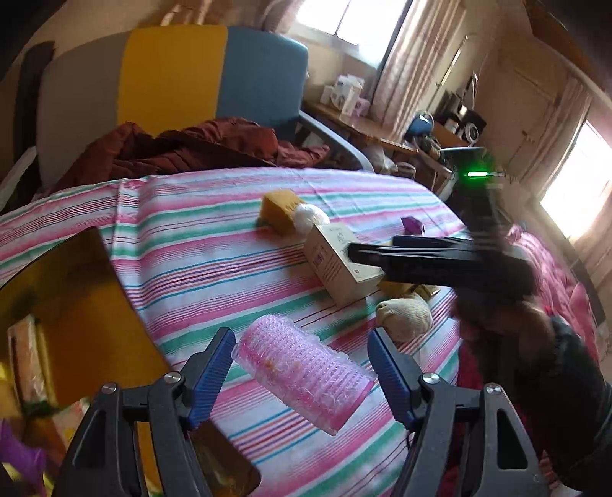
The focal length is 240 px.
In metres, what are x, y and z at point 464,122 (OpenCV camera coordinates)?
(1.663, -1.469, 1.606)

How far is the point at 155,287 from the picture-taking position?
21.7 cm

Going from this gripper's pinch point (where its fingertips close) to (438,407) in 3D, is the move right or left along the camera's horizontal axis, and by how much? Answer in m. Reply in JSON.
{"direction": "right", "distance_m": 0.044}

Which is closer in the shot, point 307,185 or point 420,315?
point 420,315

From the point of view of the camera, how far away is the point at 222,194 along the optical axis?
349mm

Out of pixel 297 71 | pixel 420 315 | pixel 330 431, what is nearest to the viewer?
pixel 330 431

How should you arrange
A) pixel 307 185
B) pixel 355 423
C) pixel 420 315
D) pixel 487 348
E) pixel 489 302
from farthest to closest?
1. pixel 307 185
2. pixel 420 315
3. pixel 355 423
4. pixel 487 348
5. pixel 489 302

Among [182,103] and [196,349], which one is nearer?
[196,349]

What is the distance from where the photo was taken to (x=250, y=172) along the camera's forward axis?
0.414 metres

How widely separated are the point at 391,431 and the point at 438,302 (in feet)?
0.787

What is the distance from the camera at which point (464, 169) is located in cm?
12.6

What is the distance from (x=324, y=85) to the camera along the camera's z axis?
1092mm

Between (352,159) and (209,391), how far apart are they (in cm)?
79.3

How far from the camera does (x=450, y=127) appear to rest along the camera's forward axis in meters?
1.652

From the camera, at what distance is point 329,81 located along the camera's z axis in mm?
1078

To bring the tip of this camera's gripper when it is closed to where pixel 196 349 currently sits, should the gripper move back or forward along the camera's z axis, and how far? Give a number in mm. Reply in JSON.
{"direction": "forward", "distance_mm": 61}

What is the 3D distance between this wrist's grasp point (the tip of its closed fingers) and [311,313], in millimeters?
132

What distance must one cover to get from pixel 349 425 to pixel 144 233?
1.074 feet

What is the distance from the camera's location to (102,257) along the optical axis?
19.8 cm

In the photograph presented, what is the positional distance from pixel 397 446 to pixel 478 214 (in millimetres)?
228

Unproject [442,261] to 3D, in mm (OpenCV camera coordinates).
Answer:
(95, -4, 138)

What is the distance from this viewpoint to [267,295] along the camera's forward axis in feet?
0.847

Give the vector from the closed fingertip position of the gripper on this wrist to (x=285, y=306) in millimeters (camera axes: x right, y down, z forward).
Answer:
(-17, 9, 126)

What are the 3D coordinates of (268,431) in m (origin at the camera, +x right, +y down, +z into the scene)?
(-0.027, 0.139, 0.163)

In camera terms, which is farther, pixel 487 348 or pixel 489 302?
pixel 487 348

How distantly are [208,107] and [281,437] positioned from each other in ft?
3.089

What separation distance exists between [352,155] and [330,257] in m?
0.596
